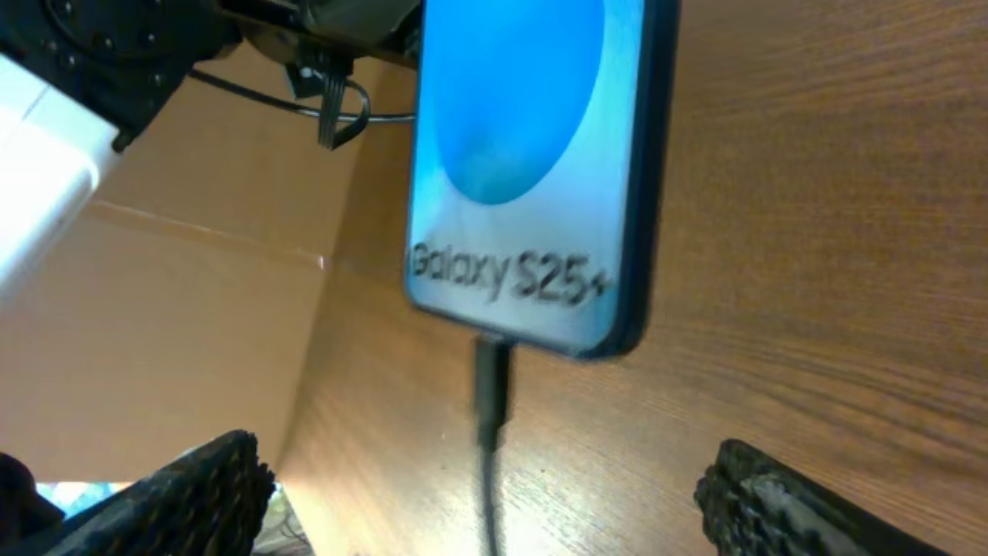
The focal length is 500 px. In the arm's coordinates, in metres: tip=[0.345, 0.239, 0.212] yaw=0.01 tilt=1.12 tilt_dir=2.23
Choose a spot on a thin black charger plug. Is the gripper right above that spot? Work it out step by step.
Thin black charger plug: pixel (493, 385)
Where the gripper would land: (880, 469)
Offset right in the picture ≈ -0.012 m
Offset up in the picture ≈ 0.017 m
Picture right, in the arm's axes = (cos(yaw), sin(yaw)) = (cos(0.01), sin(0.01)) = (1.000, 0.010)
Picture up, in the arm's axes = (-sin(yaw), cos(yaw)) = (-0.010, 1.000)
Move = offset right × picture right + offset up × picture up = -0.012 × (1.000, 0.010) + 0.017 × (-0.010, 1.000) = (-0.012, 0.017) m
Target = tip + move = (0.345, 0.239) + (-0.012, 0.017) = (0.333, 0.256) m
Distance to move = √((-0.012)² + 0.017²) = 0.021 m
Lined up (within 0.02 m)? 0.021 ≥ 0.02, so no
